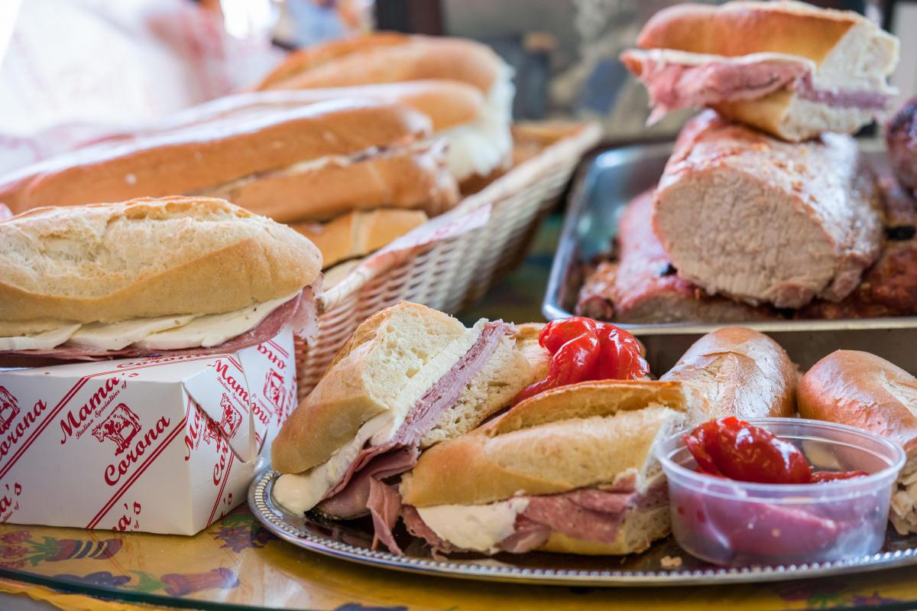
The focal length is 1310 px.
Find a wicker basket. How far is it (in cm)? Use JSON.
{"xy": [455, 253], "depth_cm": 65.0}
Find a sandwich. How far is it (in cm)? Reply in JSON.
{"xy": [552, 474], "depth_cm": 43.3}
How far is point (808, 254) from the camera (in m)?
0.56
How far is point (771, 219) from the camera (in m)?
0.56
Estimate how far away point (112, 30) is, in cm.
85.8
